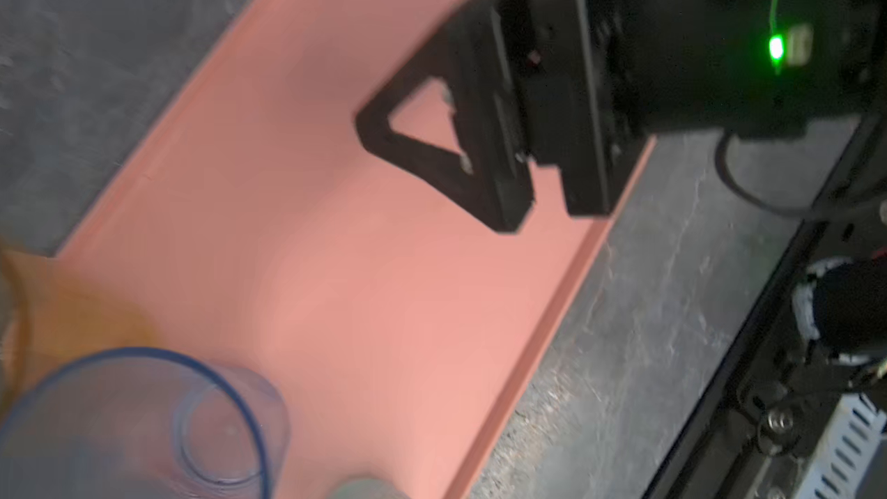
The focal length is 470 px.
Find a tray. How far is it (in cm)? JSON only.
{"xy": [300, 265], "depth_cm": 29.4}
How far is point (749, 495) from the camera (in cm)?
31.8
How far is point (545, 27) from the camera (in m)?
0.120
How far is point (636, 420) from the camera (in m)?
0.318
